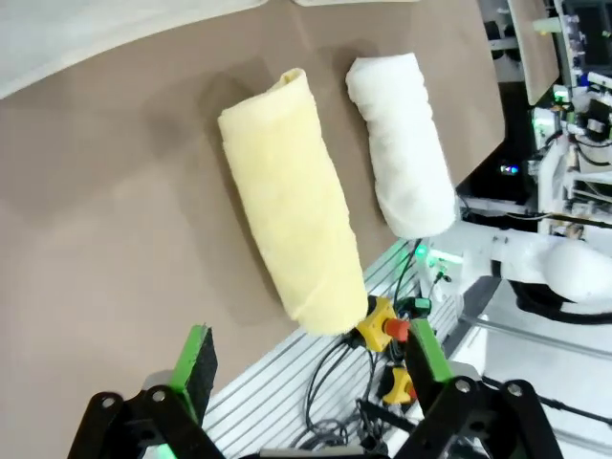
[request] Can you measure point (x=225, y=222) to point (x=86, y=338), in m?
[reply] Around 0.151 meters.
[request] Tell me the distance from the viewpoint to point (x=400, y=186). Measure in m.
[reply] Around 0.366 meters.
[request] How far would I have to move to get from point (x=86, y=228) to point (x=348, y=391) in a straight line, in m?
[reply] Around 0.618 meters.
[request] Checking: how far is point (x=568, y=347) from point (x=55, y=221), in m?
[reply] Around 2.953 meters.
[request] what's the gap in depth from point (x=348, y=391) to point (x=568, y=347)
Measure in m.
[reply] Around 1.326 meters.
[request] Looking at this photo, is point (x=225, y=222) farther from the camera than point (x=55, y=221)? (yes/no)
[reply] Yes.
